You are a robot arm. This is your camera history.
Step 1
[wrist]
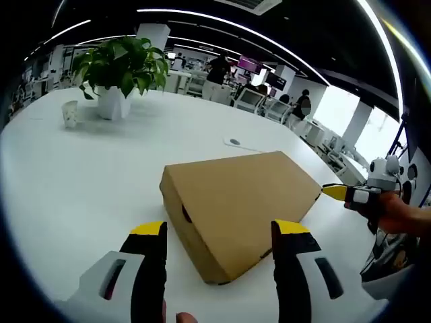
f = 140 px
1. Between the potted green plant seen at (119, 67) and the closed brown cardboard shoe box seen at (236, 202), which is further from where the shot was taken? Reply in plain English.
The potted green plant is further away.
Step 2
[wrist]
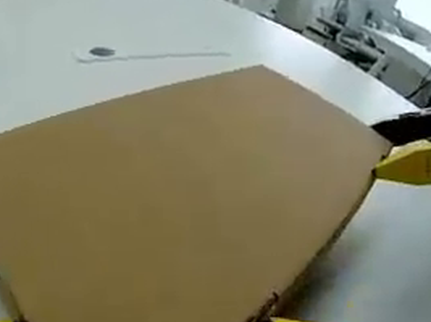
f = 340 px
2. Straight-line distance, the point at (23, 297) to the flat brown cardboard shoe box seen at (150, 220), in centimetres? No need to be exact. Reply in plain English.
About 6 cm, straight-line.
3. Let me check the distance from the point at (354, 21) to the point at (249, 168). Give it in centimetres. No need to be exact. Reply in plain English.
About 419 cm, straight-line.
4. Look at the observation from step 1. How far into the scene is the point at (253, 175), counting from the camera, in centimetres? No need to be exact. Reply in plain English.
It's 22 cm away.
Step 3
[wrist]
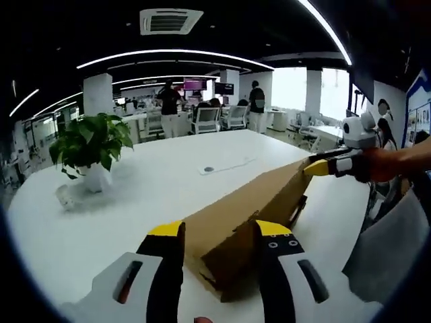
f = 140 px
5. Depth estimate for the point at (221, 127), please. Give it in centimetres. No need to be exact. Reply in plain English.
332 cm or so.
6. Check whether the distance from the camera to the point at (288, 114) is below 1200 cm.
Yes.
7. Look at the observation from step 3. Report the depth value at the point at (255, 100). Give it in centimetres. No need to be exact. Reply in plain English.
340 cm.
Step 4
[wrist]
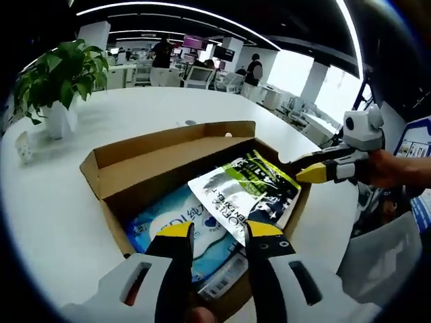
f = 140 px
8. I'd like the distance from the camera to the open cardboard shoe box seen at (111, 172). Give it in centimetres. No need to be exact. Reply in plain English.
Roughly 18 cm from the viewpoint.
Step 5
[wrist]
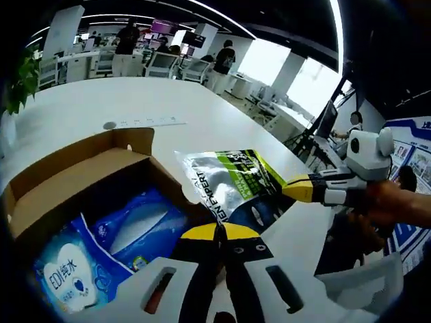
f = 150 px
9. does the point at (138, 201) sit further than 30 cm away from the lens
No.
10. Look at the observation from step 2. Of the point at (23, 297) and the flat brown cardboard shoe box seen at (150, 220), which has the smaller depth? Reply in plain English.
The point at (23, 297) is nearer the lens.
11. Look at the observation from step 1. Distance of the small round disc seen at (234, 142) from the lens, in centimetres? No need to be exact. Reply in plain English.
The depth is 52 cm.
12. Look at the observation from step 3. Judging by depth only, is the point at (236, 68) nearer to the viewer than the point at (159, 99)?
No.
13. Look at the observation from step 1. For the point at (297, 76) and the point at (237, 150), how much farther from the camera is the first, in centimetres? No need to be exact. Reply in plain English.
Depth difference is 486 cm.
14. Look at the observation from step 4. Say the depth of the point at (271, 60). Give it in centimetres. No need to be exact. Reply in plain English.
The camera is 456 cm from the point at (271, 60).
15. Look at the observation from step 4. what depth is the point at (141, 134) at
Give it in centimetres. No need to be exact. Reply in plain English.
The point at (141, 134) sits about 35 cm away.
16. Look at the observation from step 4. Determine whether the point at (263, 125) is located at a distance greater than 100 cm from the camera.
No.
